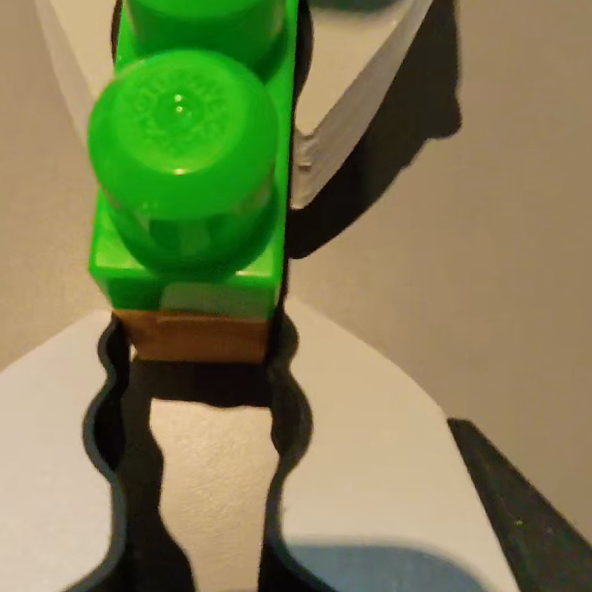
I'd like the distance from the camera to the bright green two-stud block at <193, 128>. [centimetres] Leave out the unit.
Answer: 8.3
I'd like the distance from the camera to the spot at pixel <314, 152>. [centimetres] Leave out the unit.
Answer: 13.3
I'd like the distance from the camera to the spot at pixel <507, 83>. [centimetres] Leave out the unit.
Answer: 18.6
I'd like the distance from the camera to the spot at pixel <429, 121>. [centimetres] Leave out the unit.
Answer: 17.9
I'd like the distance from the camera to the brown block at <198, 339>. [centimetres] Leave out the unit.
Answer: 12.2
